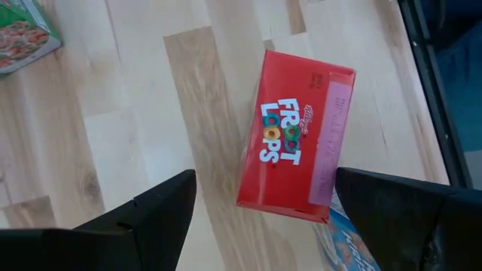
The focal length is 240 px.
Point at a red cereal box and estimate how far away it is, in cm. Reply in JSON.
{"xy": [305, 91], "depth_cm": 11.1}
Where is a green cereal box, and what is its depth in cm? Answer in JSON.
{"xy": [28, 37], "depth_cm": 19.4}
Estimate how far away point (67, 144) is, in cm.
21.8
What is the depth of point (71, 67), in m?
0.22
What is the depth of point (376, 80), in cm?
24.4
